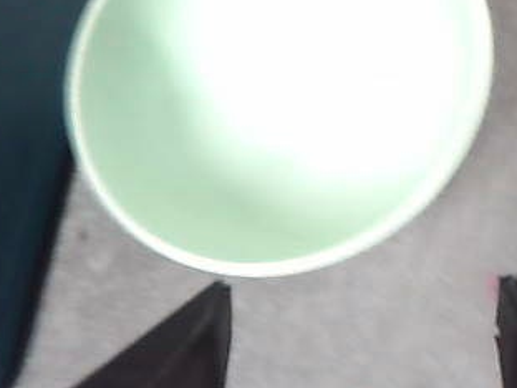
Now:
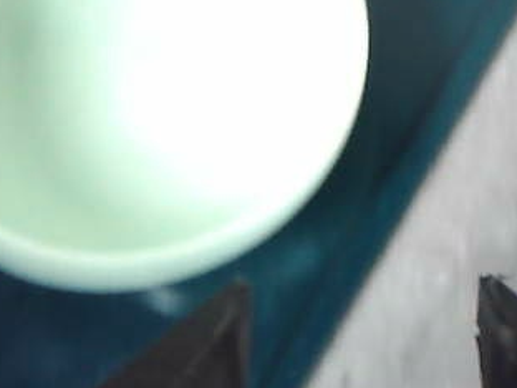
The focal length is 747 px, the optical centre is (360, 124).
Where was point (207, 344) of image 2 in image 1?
on the gripper
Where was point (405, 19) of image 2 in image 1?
out of view
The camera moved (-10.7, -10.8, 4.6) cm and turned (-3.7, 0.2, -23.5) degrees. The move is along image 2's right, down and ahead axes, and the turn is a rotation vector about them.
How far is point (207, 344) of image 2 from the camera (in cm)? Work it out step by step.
Match in image 1: it moves with the camera, so can't triangulate
Depth ≈ 10.0 cm
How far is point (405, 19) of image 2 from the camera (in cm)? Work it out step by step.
Match in image 1: out of view, so can't triangulate
Depth ≈ 27.5 cm
